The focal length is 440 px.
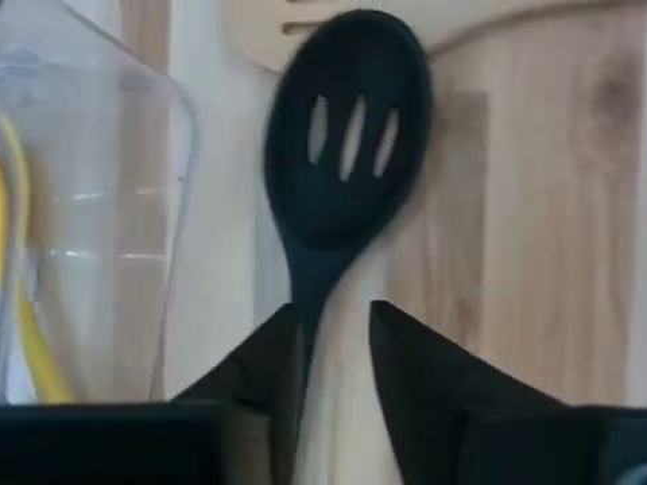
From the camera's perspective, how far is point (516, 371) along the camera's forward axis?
149mm

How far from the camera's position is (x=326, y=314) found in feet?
0.554

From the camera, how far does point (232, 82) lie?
0.589 feet

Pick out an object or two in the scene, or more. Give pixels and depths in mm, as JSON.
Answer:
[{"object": "black slotted spoon", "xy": [344, 135], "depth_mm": 161}]

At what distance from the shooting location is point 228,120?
181 mm

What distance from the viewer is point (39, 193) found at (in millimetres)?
214

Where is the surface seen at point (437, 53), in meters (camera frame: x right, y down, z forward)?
(0.039, -0.065, 0.153)

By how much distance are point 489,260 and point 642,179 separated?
0.164 feet

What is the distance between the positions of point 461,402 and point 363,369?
0.350ft

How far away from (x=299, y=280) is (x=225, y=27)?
0.110 meters

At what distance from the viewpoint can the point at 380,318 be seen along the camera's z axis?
9.6cm

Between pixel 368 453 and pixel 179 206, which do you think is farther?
pixel 179 206

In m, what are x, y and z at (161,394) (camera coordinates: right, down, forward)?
(-0.074, 0.069, 0.193)

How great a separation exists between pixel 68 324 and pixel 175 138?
10.9 centimetres

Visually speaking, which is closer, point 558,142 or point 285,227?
point 558,142

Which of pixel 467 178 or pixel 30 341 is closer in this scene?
pixel 467 178

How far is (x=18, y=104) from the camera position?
0.218 metres

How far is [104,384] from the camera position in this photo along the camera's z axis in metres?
0.203
